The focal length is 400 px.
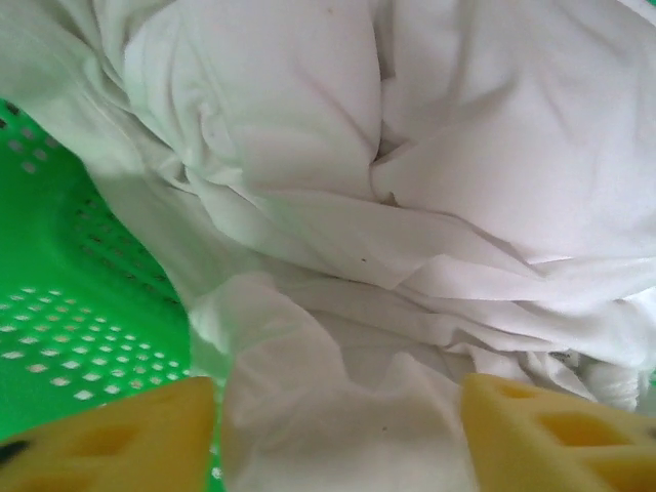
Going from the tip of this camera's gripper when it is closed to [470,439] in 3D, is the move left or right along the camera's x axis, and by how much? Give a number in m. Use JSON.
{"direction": "right", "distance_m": 0.029}

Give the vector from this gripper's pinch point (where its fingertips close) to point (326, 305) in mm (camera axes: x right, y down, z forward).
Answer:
(-4, -13, 52)

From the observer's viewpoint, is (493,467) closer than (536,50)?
Yes

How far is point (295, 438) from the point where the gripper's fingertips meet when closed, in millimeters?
14

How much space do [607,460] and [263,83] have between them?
0.370ft

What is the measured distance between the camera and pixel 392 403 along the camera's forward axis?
0.093 m

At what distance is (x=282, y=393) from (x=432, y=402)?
1.40 inches

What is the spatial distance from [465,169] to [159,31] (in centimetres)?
9.4

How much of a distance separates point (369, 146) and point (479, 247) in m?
0.044

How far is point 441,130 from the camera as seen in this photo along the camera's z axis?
0.108 m

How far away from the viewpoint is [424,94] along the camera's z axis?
0.110 meters

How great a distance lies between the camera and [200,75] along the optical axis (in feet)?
0.371

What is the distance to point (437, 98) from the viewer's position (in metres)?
0.109

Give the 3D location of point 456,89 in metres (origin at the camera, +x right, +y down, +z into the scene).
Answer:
(0.034, -0.043, 0.108)

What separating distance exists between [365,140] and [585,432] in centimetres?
8.5

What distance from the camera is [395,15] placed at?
0.371 ft

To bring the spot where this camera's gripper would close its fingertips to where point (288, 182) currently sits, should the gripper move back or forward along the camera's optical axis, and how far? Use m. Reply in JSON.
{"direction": "forward", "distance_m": 0.026}

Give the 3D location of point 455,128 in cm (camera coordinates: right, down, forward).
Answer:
(3.3, -3.2, 10.7)

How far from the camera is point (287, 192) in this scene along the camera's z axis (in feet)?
0.396

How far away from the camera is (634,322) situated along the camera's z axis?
6.01 inches

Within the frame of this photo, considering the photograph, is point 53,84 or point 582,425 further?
point 53,84

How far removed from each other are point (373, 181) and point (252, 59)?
0.161 ft

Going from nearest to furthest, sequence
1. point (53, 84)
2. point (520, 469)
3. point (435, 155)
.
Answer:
point (520, 469) < point (435, 155) < point (53, 84)

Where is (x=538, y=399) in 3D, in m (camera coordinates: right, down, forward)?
(0.040, 0.029, 0.076)

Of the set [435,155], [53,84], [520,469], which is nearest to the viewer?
[520,469]

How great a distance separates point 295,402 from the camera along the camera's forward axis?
9.3cm

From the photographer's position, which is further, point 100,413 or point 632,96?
point 632,96
